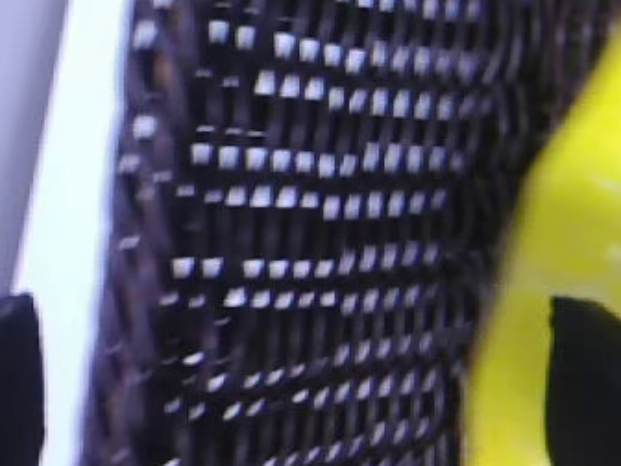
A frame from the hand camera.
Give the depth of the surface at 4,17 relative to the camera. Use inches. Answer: 12.3
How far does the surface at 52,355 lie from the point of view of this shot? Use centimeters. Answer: 28.6
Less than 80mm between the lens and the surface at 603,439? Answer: no
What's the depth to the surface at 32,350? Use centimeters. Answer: 11.8
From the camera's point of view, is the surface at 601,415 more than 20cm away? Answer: no
